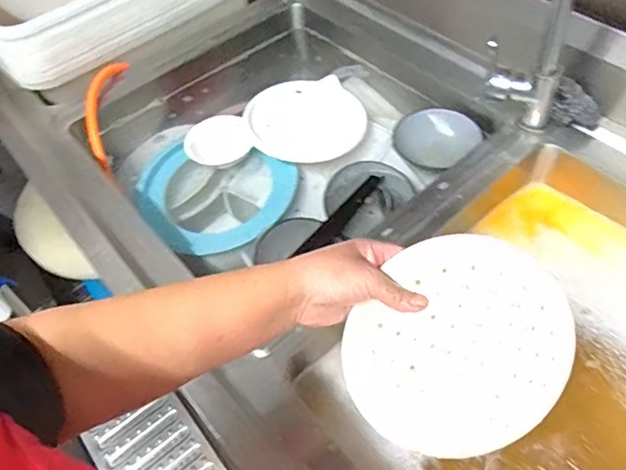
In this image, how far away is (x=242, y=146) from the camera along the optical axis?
0.875 metres

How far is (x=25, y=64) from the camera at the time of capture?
91.4cm

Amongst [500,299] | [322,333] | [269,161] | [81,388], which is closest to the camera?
[81,388]

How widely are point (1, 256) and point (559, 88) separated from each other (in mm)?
1261

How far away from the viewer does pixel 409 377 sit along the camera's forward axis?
478mm

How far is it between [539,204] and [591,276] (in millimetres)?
122

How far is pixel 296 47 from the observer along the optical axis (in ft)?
3.440

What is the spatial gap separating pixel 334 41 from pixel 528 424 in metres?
0.784

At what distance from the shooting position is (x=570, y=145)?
0.769 m

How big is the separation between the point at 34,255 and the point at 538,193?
1.162 meters

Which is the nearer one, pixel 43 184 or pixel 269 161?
pixel 269 161

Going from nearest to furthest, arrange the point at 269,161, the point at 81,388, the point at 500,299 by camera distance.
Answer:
the point at 81,388
the point at 500,299
the point at 269,161

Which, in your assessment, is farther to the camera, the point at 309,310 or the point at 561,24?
the point at 561,24

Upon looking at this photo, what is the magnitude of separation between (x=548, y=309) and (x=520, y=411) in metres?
0.097

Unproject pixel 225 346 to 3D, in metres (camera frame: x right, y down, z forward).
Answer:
(-0.067, 0.086, 0.417)

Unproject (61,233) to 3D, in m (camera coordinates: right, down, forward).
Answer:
(-0.624, -0.003, 1.347)

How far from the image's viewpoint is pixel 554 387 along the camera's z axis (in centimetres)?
49.0

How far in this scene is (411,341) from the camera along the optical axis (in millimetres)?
471

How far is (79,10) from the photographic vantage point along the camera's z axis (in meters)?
0.891

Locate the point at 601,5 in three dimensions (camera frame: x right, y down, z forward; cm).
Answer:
(37.5, -29.9, 69.0)

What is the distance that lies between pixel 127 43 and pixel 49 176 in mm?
435

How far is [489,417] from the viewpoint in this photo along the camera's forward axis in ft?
1.603

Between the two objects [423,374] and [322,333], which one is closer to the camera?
[423,374]
